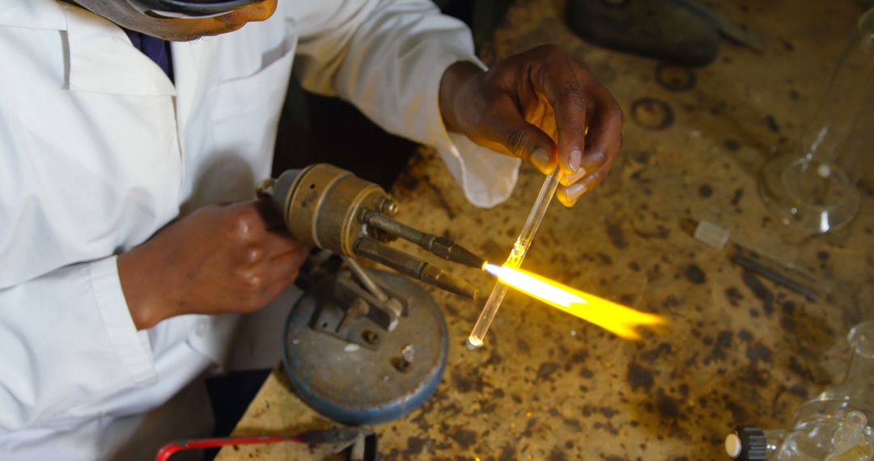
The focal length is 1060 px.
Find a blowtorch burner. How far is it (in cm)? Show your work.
Pixel: (361, 224)
Edge pixels: (266, 179), (477, 289)
Apparent size = sqrt((477 - 266)^2 + (289 - 179)^2) = 238 px
Physical size: about 16.6 cm
Depth = focal length * physical size / apparent size = 1060 * 16.6 / 238 = 73.9 cm
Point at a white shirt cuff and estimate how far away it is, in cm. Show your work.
Pixel: (468, 155)
Edge pixels: (434, 74), (494, 205)
Apparent size = sqrt((494 - 434)^2 + (205 - 74)^2) = 144 px
Physical size: about 12.3 cm
Depth = focal length * physical size / apparent size = 1060 * 12.3 / 144 = 90.5 cm
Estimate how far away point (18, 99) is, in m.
0.723
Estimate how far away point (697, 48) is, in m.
1.065
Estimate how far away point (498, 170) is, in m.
0.888
